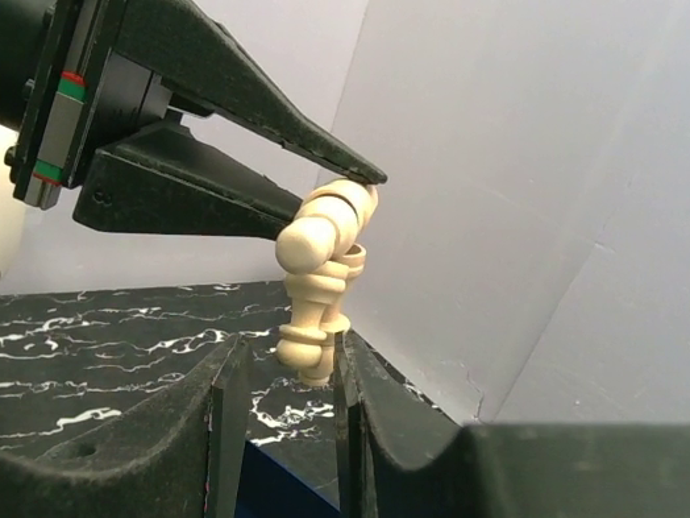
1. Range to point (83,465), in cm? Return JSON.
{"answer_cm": 6.0}
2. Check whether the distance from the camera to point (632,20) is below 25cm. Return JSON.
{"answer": false}
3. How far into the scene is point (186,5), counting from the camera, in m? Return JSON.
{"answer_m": 0.144}
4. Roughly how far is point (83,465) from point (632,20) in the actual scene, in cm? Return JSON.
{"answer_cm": 58.5}
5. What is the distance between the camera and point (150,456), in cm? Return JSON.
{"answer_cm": 6.5}
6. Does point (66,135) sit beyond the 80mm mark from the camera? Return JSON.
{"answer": true}
